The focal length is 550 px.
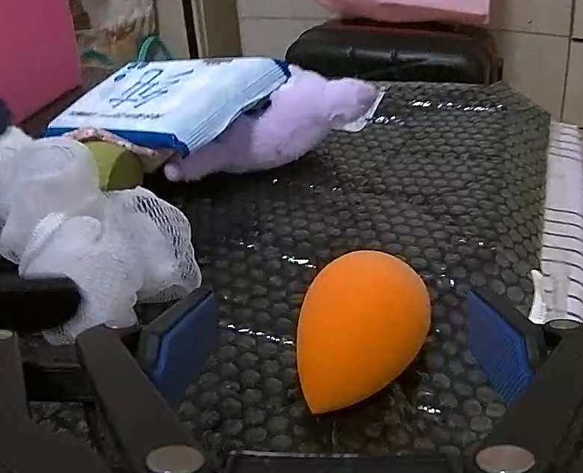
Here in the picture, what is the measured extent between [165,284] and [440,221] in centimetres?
12.6

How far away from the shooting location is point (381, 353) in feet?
0.526

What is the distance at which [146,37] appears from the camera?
1.353 m

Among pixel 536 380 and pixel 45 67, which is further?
pixel 45 67

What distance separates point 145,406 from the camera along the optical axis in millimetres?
70

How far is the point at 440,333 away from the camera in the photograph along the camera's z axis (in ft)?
0.632

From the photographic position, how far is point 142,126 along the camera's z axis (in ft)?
0.837

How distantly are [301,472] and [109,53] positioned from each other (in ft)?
4.417

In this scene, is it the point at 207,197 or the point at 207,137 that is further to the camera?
the point at 207,197

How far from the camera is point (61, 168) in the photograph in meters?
0.182

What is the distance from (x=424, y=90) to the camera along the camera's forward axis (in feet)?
1.132

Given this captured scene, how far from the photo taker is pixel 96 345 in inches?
3.57

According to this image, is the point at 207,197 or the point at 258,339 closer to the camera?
the point at 258,339

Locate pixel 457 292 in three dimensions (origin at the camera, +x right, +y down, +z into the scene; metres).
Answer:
(0.063, 0.022, 0.208)

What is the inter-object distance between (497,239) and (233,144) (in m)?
0.129

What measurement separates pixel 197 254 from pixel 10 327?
11.9 centimetres

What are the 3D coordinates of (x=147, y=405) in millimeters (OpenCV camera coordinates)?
(-19, 23, 71)

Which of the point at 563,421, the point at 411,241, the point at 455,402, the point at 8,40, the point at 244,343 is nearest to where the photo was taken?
the point at 563,421

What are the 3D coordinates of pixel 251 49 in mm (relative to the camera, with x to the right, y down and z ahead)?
(-92, -406, 1180)

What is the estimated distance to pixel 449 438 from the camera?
158 mm

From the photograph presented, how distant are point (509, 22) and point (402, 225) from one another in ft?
2.866

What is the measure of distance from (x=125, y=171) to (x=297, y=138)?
0.277 feet

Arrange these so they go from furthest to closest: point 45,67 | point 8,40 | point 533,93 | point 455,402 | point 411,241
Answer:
point 533,93 → point 45,67 → point 8,40 → point 411,241 → point 455,402
